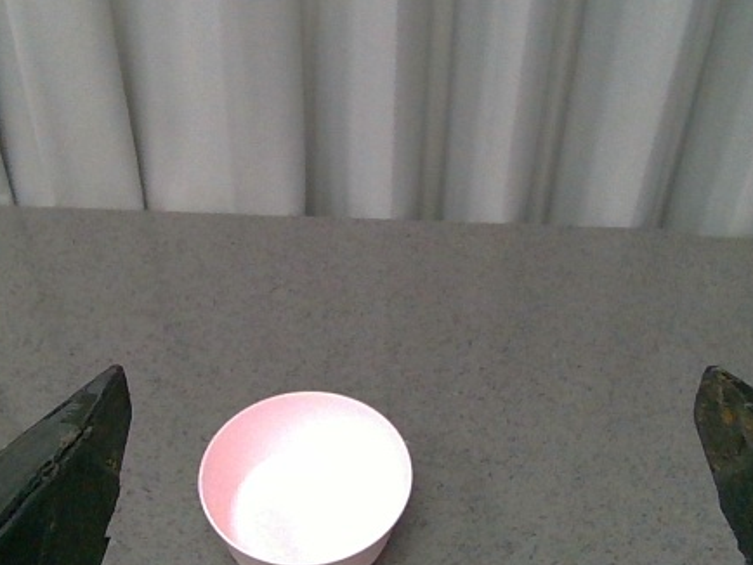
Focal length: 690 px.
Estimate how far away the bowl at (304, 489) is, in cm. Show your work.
True span ≈ 12.3 cm
Edge pixels: (236, 415), (379, 558)
Span in the image = √((379 − 236)² + (558 − 415)²) = 202 px
Distance from the camera = focal length × true span / span in the image = 690 × 12.3 / 202 = 42.0 cm
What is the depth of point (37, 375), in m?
0.531
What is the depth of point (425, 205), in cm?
77.1
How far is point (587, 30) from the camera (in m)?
0.670
